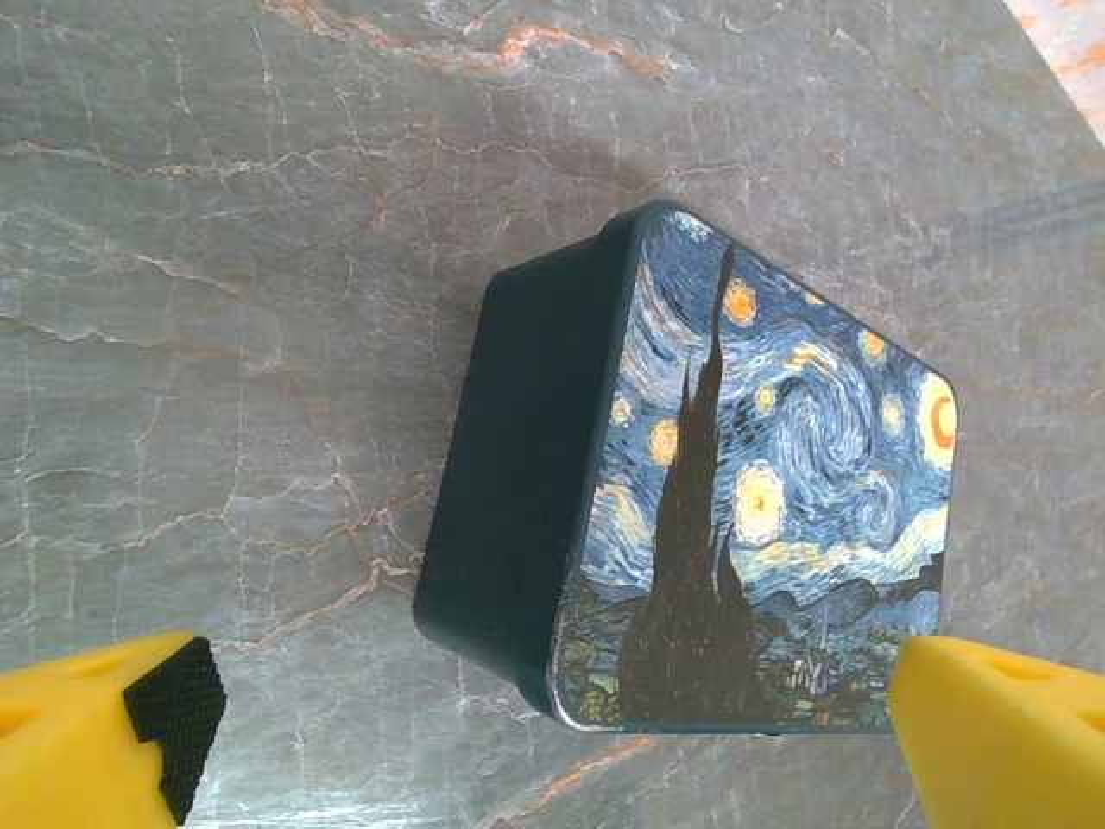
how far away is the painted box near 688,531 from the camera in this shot It's about 17 cm away.
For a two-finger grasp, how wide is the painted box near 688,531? Roughly 13 cm.
